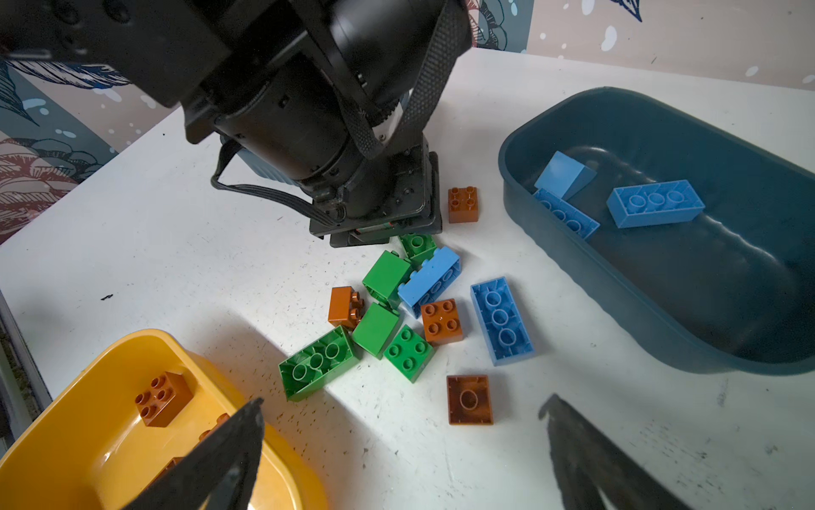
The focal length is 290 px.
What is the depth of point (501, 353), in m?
0.234
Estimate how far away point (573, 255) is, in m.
0.231
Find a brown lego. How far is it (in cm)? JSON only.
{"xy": [468, 404], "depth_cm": 21.9}
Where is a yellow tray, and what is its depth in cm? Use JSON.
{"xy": [89, 455], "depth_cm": 25.4}
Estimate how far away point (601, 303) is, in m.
0.242
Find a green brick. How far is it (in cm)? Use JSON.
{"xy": [329, 356], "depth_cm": 25.3}
